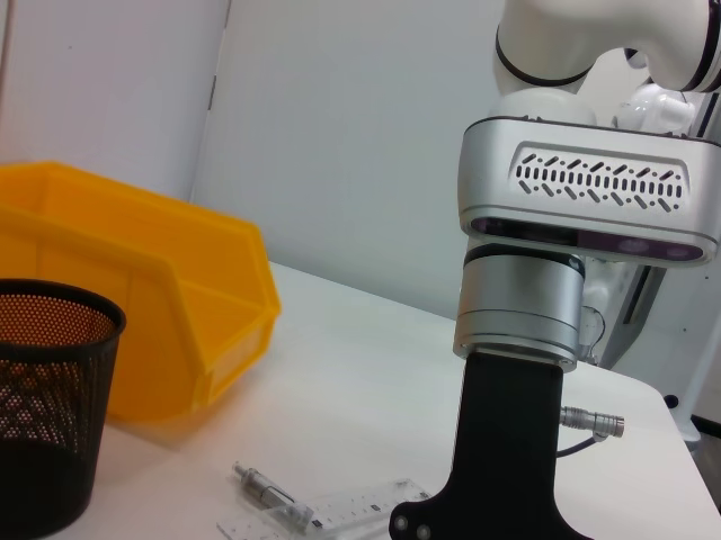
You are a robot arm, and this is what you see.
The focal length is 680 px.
Could you figure out which of the pen @ x=269, y=493 and the point at x=466, y=62 is farther away?
A: the point at x=466, y=62 B: the pen @ x=269, y=493
A
distance camera the point at x=256, y=466
A: 0.100 m B: 0.440 m C: 0.210 m D: 0.048 m
B
Based on this photo, what's the distance between the point at x=162, y=136 and the pen @ x=269, y=493?
A: 0.313 m B: 0.197 m C: 0.790 m D: 0.497 m
D
What distance separates the point at x=116, y=92 from the camera?
A: 3.152 m B: 1.433 m C: 0.651 m D: 0.296 m
C
